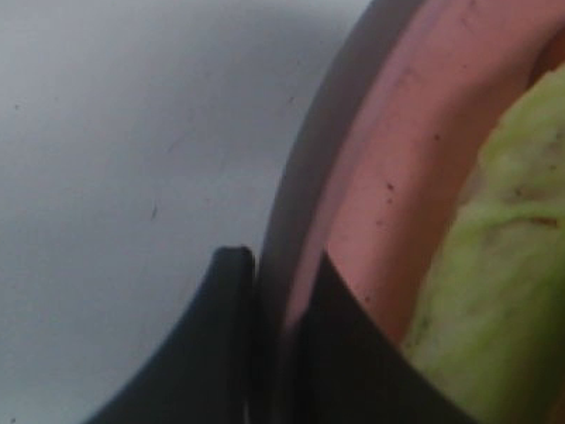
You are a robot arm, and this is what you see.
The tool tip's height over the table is 16.6 cm.
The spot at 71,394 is 0.0 cm above the table.
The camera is 25.5 cm above the table.
